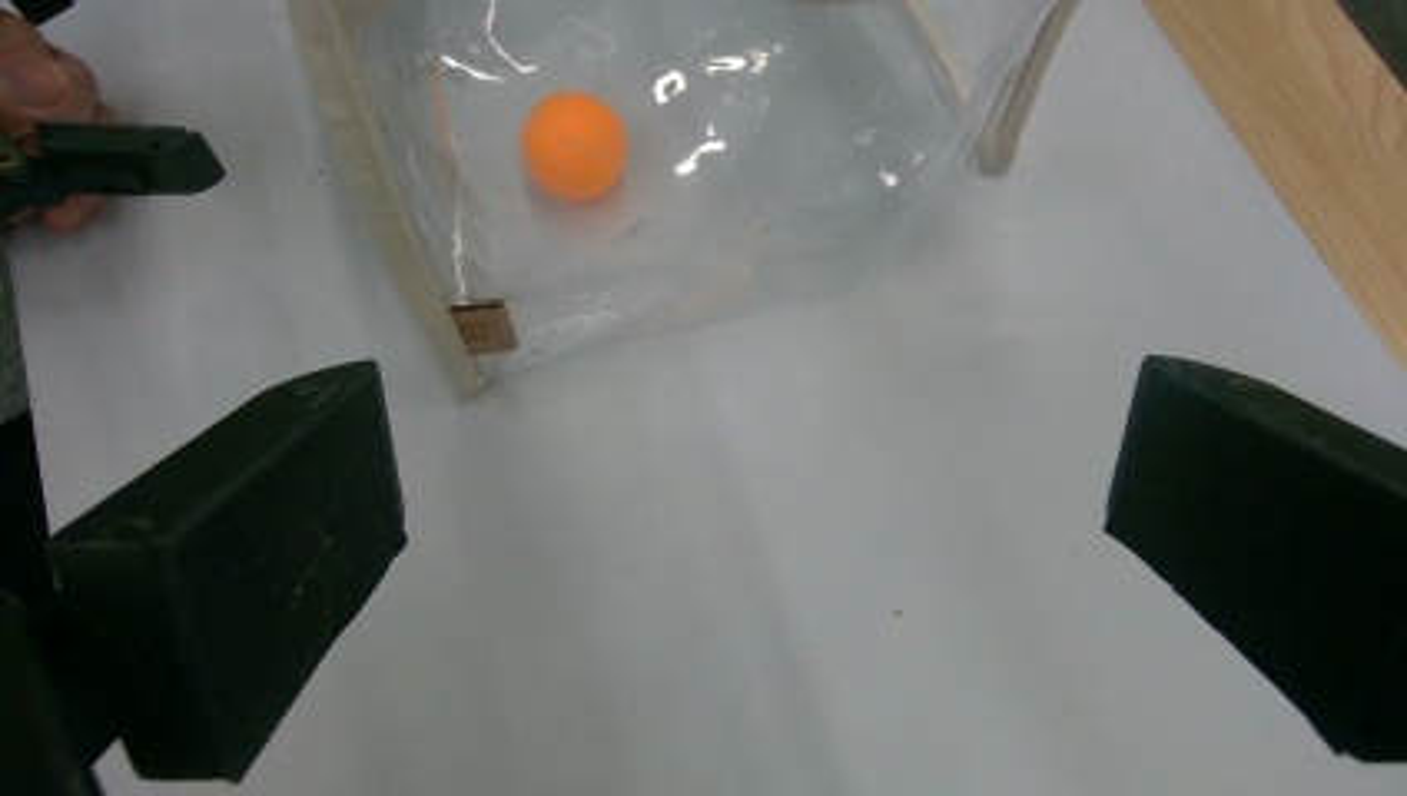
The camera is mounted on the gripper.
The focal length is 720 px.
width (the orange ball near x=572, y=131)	1.6 inches
